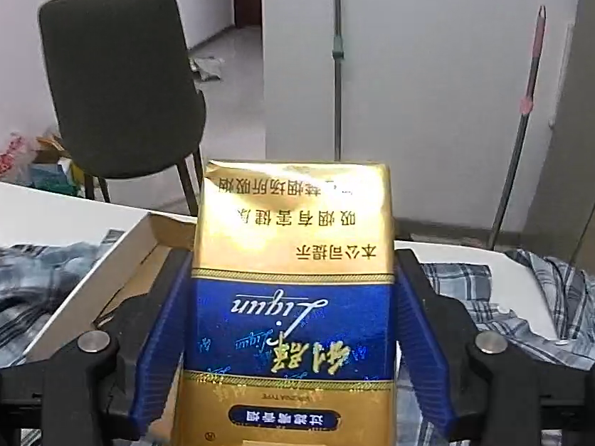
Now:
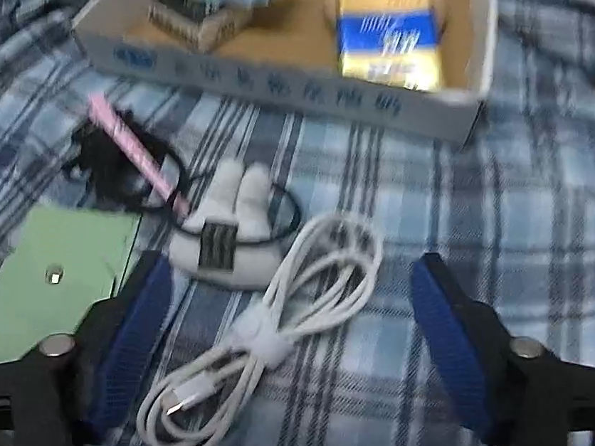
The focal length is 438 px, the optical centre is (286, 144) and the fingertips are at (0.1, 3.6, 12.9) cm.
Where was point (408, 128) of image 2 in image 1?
out of view
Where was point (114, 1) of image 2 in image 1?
[62, 325]
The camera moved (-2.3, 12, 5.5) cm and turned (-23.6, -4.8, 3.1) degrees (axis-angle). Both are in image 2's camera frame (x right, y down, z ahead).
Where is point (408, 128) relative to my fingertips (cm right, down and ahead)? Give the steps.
Same point in image 1: out of view, so can't triangulate
Estimated depth ≈ 21.2 cm
Right of the camera ≈ 6.1 cm
Down from the camera ≈ -0.8 cm
From the fingertips = (right, down, depth) - fingertips = (6.1, -0.8, 21.2) - (0.1, 3.6, 12.9) = (6.0, -4.4, 8.3) cm
Between the fingers? no
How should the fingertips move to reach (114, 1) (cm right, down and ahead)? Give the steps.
Same point in image 1: (62, 325)
Lens distortion: too large to triangulate
Estimated depth ≈ 27.5 cm
Right of the camera ≈ -11.9 cm
Down from the camera ≈ -9.9 cm
From the fingertips = (right, down, depth) - fingertips = (-11.9, -9.9, 27.5) - (0.1, 3.6, 12.9) = (-12.0, -13.5, 14.6) cm
Between the fingers? no
